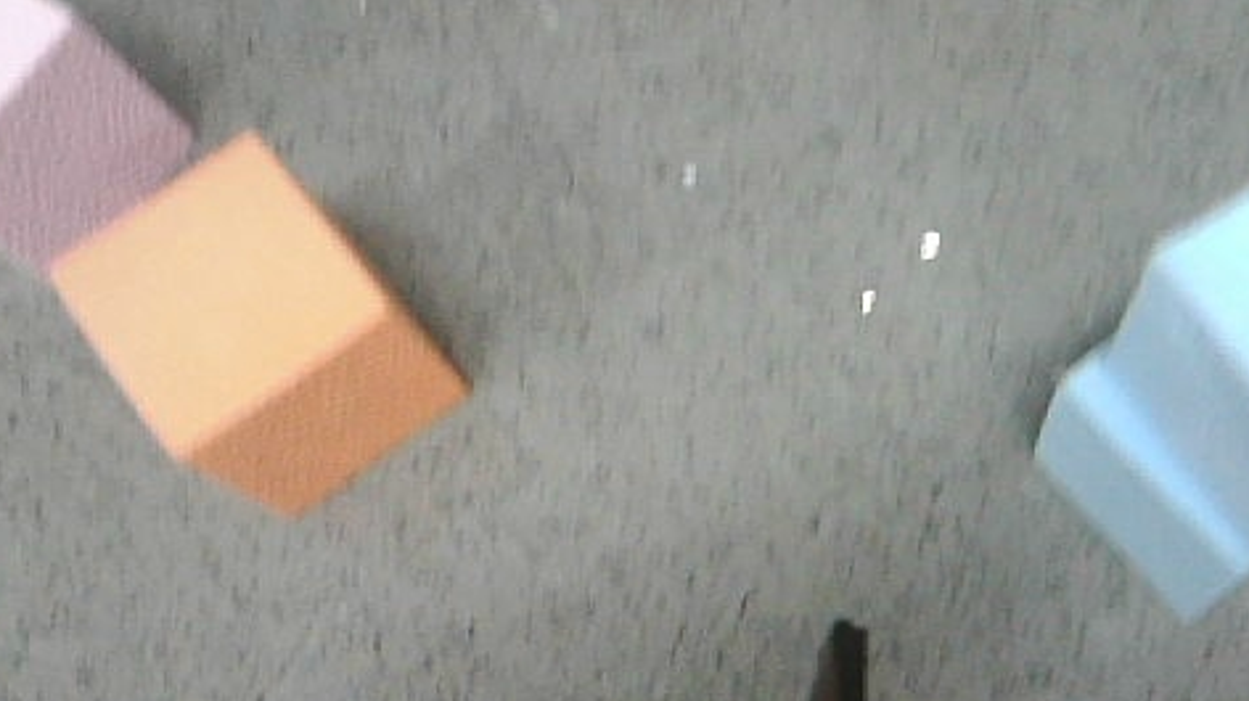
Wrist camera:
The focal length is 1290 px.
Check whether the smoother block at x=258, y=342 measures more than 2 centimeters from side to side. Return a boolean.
true
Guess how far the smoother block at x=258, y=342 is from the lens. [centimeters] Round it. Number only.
29
